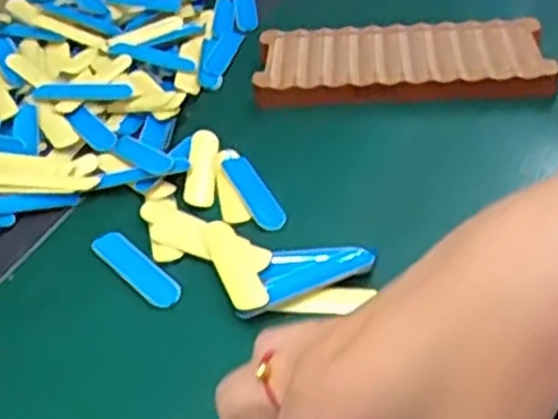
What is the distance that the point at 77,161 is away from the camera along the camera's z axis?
0.442 m

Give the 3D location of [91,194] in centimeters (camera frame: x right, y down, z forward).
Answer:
(-9.8, -0.8, 41.8)

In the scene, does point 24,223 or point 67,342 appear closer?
point 67,342

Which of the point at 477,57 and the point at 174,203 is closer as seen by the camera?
the point at 174,203

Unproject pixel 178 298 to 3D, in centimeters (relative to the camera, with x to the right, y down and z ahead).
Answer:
(-4.4, 3.9, 34.9)

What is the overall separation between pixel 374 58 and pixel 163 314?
222mm

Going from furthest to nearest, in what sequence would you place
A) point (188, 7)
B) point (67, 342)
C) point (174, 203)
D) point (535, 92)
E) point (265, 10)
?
point (265, 10), point (188, 7), point (535, 92), point (174, 203), point (67, 342)

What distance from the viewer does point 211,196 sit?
1.332 feet

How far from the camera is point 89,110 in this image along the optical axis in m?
0.478

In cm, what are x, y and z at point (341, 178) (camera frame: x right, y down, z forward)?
(3.9, -2.0, 50.2)

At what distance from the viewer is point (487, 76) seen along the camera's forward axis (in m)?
0.463

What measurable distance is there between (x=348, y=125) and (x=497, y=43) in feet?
0.346

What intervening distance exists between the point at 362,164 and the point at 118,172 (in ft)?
0.510

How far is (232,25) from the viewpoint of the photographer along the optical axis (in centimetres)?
56.7

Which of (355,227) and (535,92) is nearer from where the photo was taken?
(535,92)

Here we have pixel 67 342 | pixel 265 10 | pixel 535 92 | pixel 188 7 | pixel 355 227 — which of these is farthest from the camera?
pixel 265 10

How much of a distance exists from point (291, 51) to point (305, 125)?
0.165ft

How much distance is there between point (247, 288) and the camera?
0.344 meters

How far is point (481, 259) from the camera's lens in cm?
19.3

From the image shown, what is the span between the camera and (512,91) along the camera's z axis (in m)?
0.459

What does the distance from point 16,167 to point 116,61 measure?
0.111 metres

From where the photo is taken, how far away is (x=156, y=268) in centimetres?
36.5

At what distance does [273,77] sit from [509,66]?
0.453 feet
